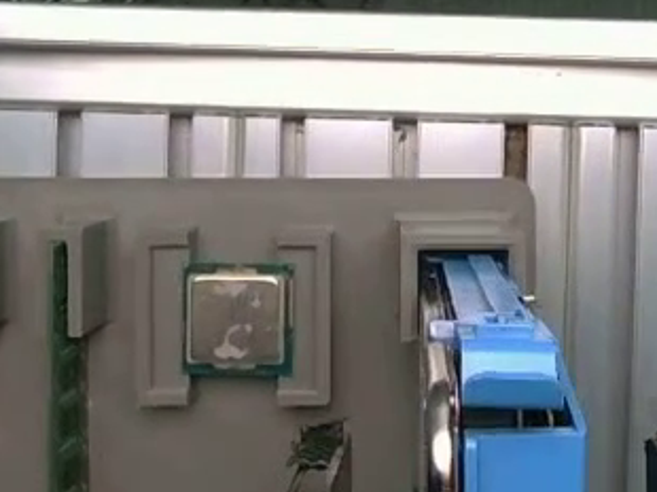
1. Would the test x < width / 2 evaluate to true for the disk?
no
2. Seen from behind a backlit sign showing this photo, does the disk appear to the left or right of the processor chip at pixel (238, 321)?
left
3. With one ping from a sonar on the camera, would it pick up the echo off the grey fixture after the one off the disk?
yes
